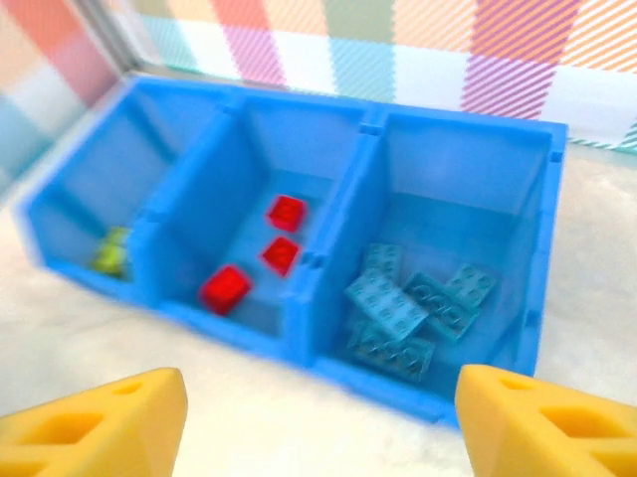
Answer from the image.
<question>How far ahead of your fingertips is the light blue brick @ x=452, y=315, counting only the way the gripper faces?</question>
<answer>8.2 inches.</answer>
<question>Teleop check — nudging the hand 20 inches forward, would it still be short of the red studded plastic brick @ x=229, y=285? True or false?</question>
<answer>False.</answer>
<question>What's the horizontal offset of the red studded plastic brick @ x=229, y=285 from the tool tip in this view?</question>
<answer>Left: 3.4 inches.</answer>
